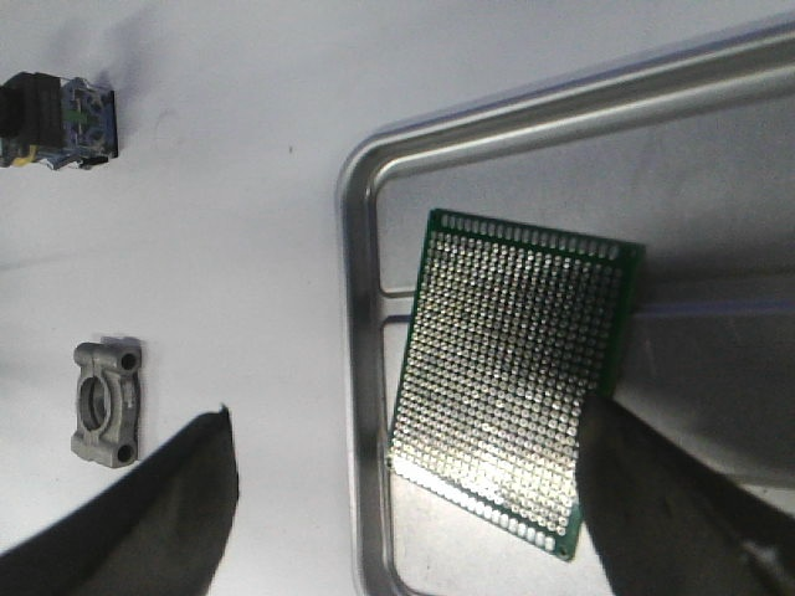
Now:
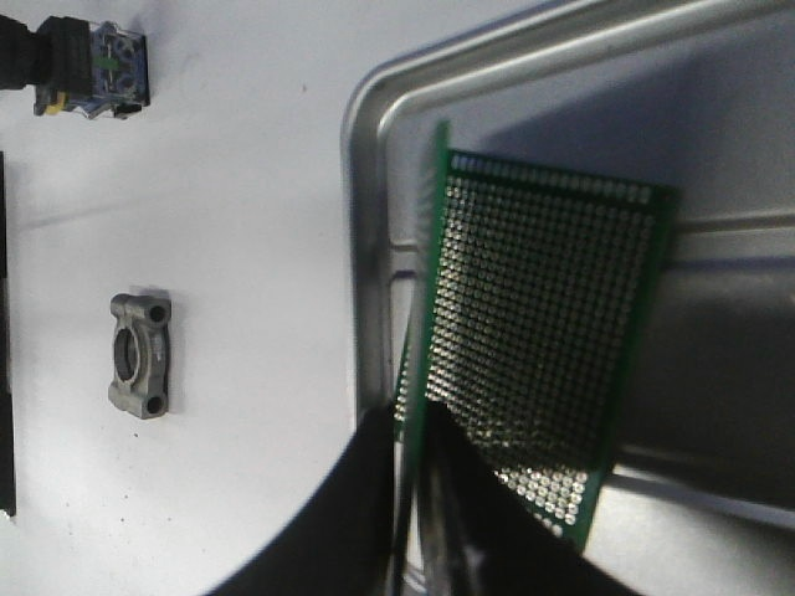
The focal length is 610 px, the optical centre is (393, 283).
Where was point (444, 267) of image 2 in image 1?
[436, 312]
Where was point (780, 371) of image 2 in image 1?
[731, 394]
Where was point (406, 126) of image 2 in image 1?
[396, 187]
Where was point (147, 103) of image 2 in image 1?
[115, 155]
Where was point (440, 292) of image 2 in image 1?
[433, 334]
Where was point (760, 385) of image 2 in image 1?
[716, 406]
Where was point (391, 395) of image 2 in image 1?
[386, 430]
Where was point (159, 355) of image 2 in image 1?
[130, 403]
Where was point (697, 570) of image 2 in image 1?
hidden
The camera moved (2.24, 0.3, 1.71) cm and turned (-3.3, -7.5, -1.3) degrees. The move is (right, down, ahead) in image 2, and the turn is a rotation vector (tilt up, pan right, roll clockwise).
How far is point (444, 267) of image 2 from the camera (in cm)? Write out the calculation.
Same point in image 1: (436, 312)
Lens distortion: small
Without the rotation = (436, 312) rotated by (3.3, 7.5, 1.3) degrees = (517, 279)
Disparity in x = 517 - 444 = 73 px
Pixels from centre = 517 - 393 = 124 px
Depth = (focal length * move right - pixels from centre * move ahead) / disparity = (610 * 2.24 - 124 * 1.71) / 73 = (1366.4 - 212.04) / 73 = 1154.36 / 73 = 15.8 cm
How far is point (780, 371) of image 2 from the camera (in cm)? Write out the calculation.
Same point in image 1: (731, 394)
Lens distortion: small
Without the rotation = (731, 394) rotated by (3.3, 7.5, 1.3) degrees = (838, 375)
Disparity in x = 838 - 780 = 58 px
Pixels from centre = 838 - 393 = 445 px
Depth = (focal length * move right - pixels from centre * move ahead) / disparity = (610 * 2.24 - 445 * 1.71) / 58 = (1366.4 - 760.95) / 58 = 605.45 / 58 = 10.4 cm
